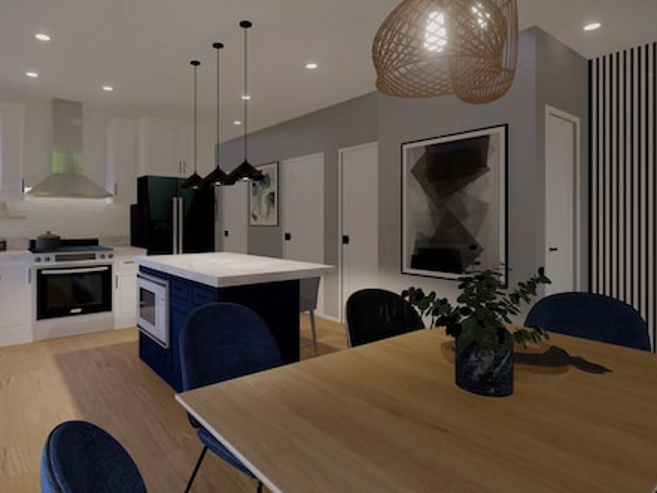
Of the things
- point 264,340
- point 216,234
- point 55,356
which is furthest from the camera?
point 216,234

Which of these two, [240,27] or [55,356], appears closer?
[240,27]

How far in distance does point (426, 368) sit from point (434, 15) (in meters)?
1.15

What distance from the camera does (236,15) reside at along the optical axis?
2657 mm

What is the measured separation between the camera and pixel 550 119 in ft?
10.7

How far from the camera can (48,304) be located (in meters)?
3.78

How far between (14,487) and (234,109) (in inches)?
159

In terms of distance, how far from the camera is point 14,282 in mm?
3609

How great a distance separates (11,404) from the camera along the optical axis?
249 cm

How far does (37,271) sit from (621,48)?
17.4 ft

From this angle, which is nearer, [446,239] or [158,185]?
[446,239]

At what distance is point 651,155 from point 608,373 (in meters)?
2.71

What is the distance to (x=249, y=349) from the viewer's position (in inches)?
63.4

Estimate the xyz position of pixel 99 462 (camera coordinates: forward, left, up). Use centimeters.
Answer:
(68, 41, -38)

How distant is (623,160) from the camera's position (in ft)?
11.8

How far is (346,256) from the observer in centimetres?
483

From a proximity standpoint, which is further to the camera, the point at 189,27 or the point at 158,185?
the point at 158,185

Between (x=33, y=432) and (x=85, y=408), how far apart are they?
1.11 ft

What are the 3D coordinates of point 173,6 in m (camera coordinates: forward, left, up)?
(2.50, 0.98, 1.50)

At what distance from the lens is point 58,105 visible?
417cm

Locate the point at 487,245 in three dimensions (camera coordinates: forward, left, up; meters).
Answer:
(3.37, -1.18, 0.01)

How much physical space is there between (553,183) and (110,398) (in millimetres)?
3523

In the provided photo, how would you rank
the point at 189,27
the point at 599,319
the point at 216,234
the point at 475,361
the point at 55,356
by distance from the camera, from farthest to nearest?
the point at 216,234 > the point at 55,356 > the point at 189,27 > the point at 599,319 > the point at 475,361
